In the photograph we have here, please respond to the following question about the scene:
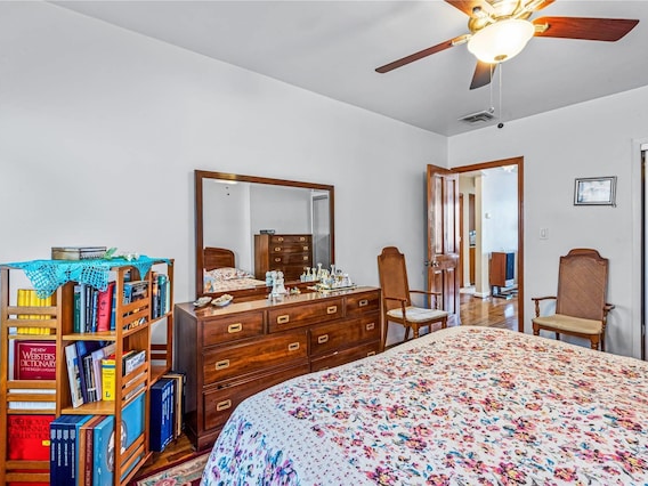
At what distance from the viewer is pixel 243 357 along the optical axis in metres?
2.21

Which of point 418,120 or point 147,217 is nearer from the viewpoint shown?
point 147,217

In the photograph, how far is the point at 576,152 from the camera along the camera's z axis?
11.2 ft

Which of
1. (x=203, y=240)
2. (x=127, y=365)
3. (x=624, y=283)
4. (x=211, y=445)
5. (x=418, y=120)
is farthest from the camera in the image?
(x=418, y=120)

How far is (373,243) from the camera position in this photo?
3.68 m

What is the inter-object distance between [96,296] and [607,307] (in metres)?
3.98

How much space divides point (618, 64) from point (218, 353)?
361cm

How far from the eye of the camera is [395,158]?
12.9 ft

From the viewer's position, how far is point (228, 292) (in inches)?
106

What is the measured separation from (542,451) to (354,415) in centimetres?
53

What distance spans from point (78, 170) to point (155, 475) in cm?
177

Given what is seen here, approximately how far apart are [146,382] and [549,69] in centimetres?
356

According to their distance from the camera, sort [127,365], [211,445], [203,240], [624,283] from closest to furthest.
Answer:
[127,365] → [211,445] → [203,240] → [624,283]

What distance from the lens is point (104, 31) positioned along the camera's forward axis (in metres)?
2.22

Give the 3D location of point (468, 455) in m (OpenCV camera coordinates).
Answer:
(0.38, 0.55, 0.89)

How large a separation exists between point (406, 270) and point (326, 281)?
4.41ft

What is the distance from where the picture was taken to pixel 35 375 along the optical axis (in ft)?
5.52

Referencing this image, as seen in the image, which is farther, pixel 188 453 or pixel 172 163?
pixel 172 163

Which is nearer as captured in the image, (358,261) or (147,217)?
(147,217)

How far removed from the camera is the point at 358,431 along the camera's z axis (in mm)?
1020

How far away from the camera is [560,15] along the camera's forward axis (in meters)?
2.05

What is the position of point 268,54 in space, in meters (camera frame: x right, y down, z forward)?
(-0.40, -1.36, 2.53)

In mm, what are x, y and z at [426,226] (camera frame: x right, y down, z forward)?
(1279, -205, 4280)
